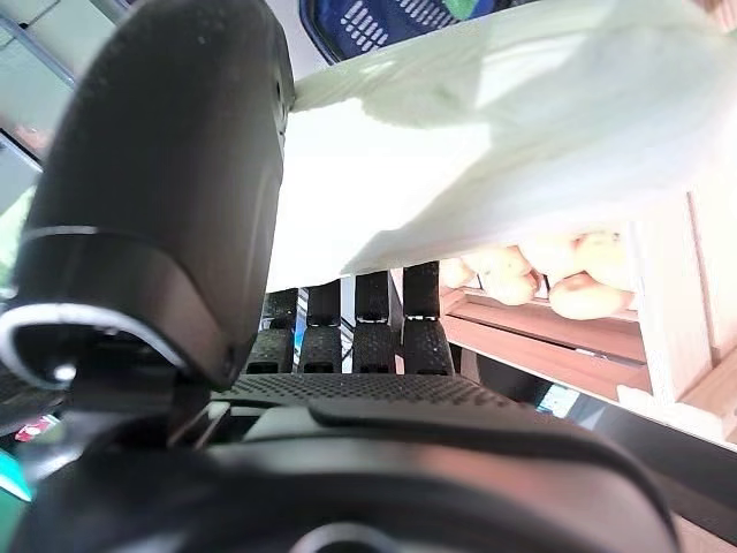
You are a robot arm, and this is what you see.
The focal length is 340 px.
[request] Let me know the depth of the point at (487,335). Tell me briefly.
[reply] 539 millimeters from the camera.
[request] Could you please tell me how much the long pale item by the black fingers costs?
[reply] I'm sorry, but the photo doesn't show a price for it, so I can't tell.
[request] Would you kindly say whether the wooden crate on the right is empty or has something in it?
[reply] The wooden crate has several round, yellowish-brown items in it.
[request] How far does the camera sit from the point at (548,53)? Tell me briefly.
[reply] 85 millimeters from the camera.
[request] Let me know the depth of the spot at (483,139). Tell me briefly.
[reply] It's roughly 94 millimeters from the lens.
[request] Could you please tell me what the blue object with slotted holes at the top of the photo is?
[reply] It looks like a blue plastic basket.
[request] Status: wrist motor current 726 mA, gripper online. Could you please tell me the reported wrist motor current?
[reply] 726 mA
